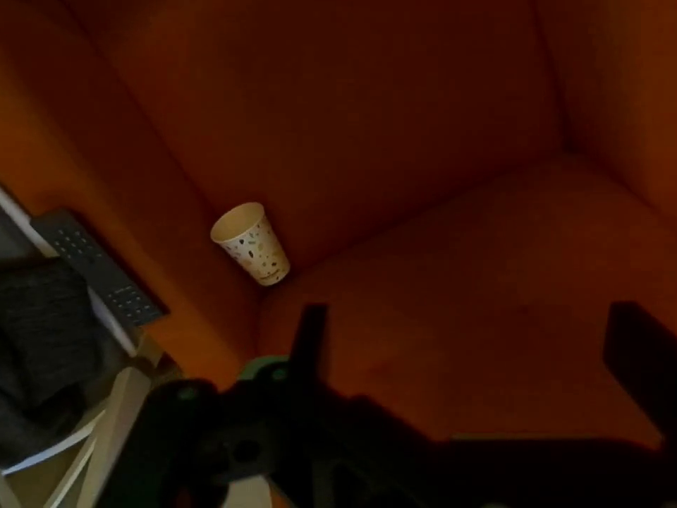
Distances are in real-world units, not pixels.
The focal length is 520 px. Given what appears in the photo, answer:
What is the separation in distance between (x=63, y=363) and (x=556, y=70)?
887 mm

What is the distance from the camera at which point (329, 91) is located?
72.4 centimetres

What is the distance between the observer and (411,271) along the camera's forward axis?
716mm

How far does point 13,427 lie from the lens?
852 mm

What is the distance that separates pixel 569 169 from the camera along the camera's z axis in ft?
2.363

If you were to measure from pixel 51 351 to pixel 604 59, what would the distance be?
0.891m

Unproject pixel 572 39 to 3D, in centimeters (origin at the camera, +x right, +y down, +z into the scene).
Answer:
(28.5, -26.0, 61.2)

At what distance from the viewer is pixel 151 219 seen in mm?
655

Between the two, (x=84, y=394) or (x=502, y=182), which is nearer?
(x=502, y=182)

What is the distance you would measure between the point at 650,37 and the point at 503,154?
280mm

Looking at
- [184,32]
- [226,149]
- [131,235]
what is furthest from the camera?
[226,149]

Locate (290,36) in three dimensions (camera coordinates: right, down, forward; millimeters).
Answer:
(-62, -286, 688)

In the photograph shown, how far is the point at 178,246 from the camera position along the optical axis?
0.688m

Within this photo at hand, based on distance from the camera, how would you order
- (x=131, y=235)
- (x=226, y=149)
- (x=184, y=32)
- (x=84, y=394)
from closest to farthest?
(x=131, y=235)
(x=184, y=32)
(x=226, y=149)
(x=84, y=394)

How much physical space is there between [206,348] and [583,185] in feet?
1.819

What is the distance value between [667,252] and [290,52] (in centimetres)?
53.0

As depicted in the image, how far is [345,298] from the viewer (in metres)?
0.745

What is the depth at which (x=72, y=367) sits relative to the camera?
889 millimetres

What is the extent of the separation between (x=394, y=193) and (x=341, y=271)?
0.480 ft

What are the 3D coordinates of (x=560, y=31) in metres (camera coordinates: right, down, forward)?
(0.280, -0.281, 0.637)

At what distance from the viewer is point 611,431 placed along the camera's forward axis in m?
0.503

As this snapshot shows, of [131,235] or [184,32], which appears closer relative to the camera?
[131,235]
